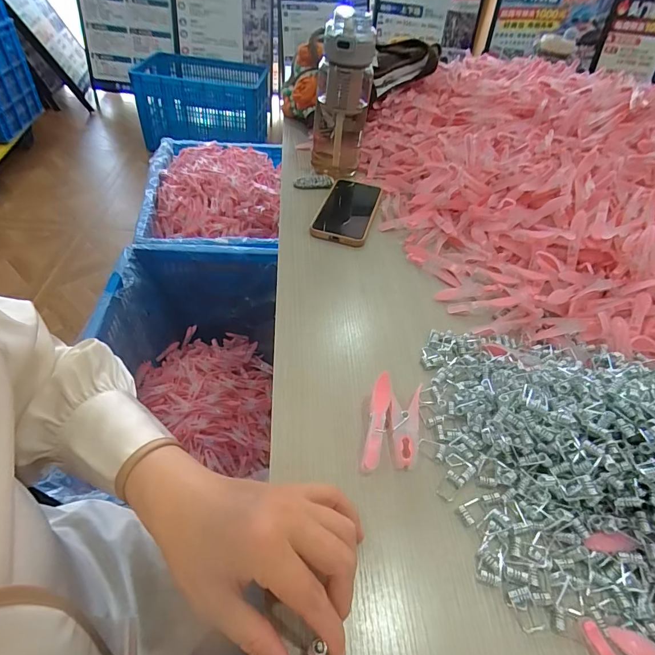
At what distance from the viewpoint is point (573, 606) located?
0.264 meters

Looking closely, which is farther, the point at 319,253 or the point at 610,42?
the point at 610,42

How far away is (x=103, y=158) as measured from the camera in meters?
2.256

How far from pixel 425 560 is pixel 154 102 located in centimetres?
251.3

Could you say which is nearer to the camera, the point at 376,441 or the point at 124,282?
the point at 376,441

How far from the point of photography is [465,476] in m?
0.310

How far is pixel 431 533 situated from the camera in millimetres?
283

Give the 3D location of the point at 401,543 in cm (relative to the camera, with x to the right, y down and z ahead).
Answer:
(5.2, 15.3, 27.7)

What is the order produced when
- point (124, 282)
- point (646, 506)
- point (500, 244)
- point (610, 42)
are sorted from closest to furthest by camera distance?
point (646, 506) → point (500, 244) → point (124, 282) → point (610, 42)

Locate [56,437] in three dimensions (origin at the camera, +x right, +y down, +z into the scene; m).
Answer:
(-0.205, 0.083, 0.293)

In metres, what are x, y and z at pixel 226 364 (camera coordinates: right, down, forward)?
(-0.269, 0.098, 1.040)

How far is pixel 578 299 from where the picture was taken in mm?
437

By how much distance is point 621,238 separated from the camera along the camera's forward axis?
17.95 inches

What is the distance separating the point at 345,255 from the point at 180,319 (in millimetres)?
728

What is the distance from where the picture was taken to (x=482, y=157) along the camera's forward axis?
0.578 metres

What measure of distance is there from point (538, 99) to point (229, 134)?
2.157m

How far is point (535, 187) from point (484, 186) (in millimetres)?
66

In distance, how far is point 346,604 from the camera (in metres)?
0.224

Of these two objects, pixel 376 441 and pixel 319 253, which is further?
pixel 319 253

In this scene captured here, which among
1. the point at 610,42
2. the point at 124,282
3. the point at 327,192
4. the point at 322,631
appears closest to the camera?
the point at 322,631

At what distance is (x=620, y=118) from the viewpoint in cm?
60.0

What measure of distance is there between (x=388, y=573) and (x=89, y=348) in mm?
292

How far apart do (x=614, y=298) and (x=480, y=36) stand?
240.7 cm
